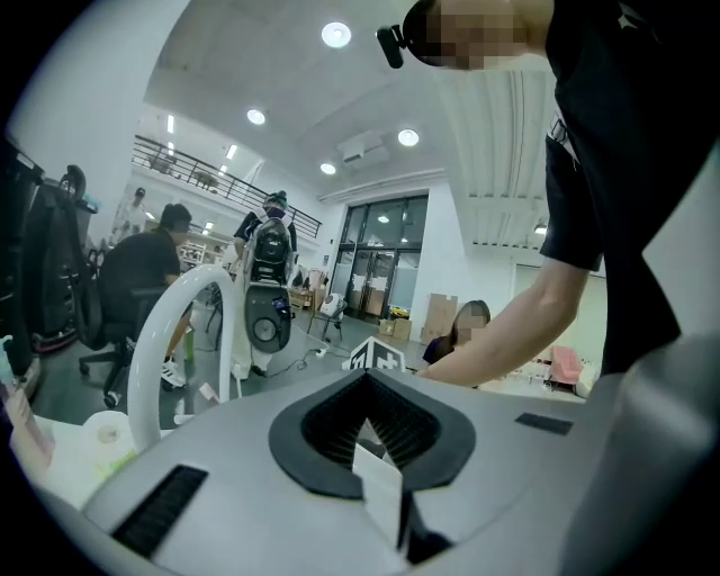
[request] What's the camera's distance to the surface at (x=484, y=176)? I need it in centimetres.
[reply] The depth is 164 cm.
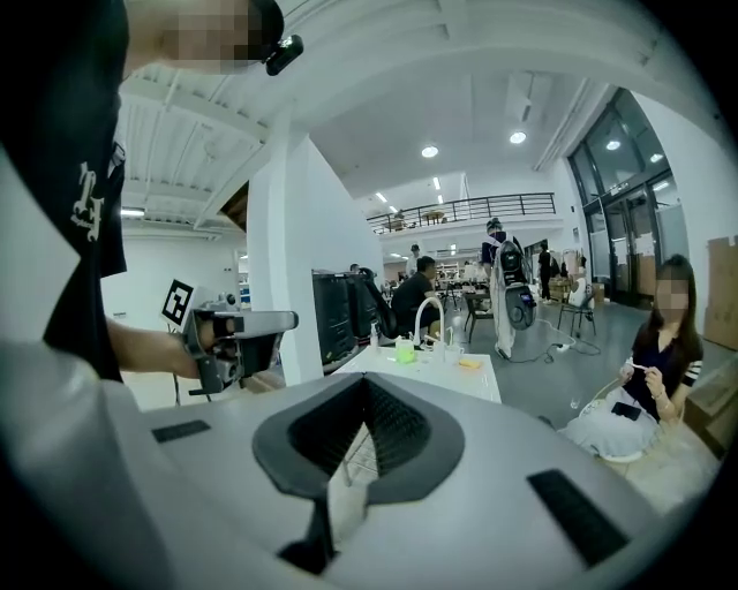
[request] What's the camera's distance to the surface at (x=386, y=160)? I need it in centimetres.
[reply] The depth is 547 cm.
